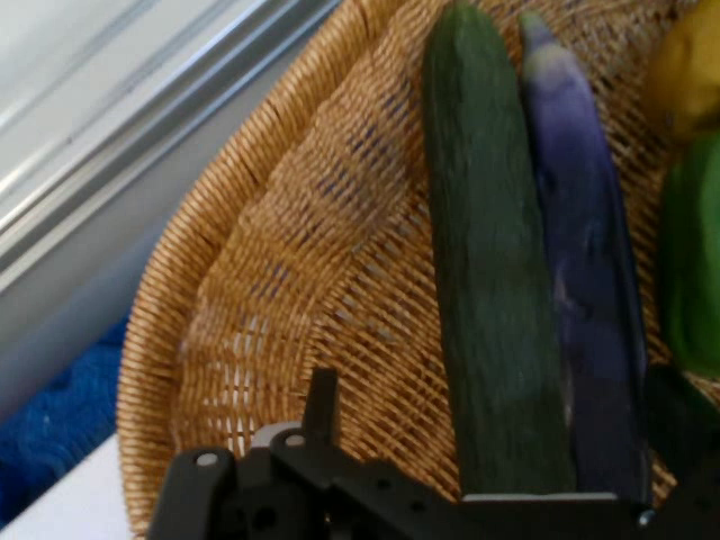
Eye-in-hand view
(1) Quick one: depth of point (602, 172) in centimeters? Answer in JSON.
Solution: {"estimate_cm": 24.2}
(2) How much farther from the viewer is point (68, 236) than point (555, 349) in centimeters? Answer in JSON.
Solution: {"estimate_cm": 12.7}
(3) If you measured from the camera, would point (609, 155) or point (156, 194) be closer? Answer in JSON.
Solution: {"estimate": "point (609, 155)"}
(4) What's the z-distance of point (506, 252) from the camera in centimeters? Answer in JSON.
Solution: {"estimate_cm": 22.6}
(5) If I'm looking through this camera, how far away is point (279, 142) in centimeters? Answer in JSON.
Solution: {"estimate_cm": 24.5}
